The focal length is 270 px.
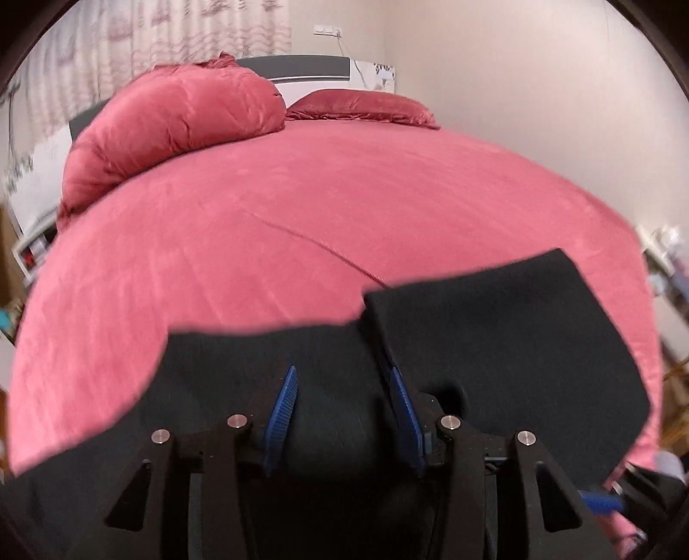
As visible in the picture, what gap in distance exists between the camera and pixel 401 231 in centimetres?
30.5

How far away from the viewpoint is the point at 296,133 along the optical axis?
72.6 cm

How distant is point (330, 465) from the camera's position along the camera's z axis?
0.105m

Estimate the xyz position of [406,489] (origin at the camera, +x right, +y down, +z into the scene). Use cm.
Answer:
(3.0, 9.0, 9.9)

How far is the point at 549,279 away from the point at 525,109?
71.94 inches

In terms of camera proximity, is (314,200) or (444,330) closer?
(444,330)

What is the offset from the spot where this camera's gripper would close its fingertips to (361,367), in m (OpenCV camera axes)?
(0.012, 0.005, 0.018)

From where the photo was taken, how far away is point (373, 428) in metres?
0.118

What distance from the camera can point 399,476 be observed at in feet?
0.335

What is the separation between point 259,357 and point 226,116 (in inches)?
32.68

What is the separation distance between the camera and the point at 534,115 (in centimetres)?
106.0

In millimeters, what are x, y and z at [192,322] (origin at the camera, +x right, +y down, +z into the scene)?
(-132, 21, 206)

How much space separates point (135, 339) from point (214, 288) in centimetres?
9.5

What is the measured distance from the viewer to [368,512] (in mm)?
92

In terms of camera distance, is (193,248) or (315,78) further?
(315,78)

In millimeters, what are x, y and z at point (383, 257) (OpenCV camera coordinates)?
(42, -43, 270)

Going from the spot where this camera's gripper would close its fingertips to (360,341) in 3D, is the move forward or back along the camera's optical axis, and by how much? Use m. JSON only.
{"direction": "forward", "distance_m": 0.032}

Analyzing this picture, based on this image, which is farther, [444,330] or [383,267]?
[383,267]

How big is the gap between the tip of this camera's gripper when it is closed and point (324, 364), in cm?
2.3

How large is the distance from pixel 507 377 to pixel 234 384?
170 millimetres

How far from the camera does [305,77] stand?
127.2cm

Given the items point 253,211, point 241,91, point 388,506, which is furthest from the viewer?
point 241,91

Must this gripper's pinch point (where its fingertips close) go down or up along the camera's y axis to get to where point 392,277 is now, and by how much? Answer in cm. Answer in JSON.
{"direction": "up", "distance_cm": 5.5}

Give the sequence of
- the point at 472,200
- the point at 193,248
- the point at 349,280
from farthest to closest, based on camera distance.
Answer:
the point at 472,200, the point at 193,248, the point at 349,280

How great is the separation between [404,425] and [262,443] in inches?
1.91

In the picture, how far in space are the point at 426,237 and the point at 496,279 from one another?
13.3 centimetres

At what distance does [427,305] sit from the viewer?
0.167 metres
